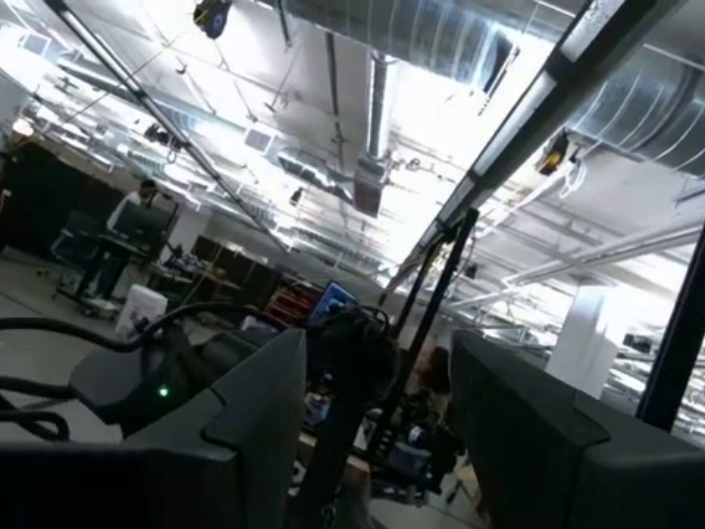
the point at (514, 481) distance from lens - 0.08 m
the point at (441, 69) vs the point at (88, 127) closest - the point at (441, 69)
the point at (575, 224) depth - 4.42 m
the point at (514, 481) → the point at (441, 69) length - 2.66 m
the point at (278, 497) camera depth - 0.08 m
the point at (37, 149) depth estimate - 5.46 m
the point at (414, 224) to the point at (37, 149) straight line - 4.54 m
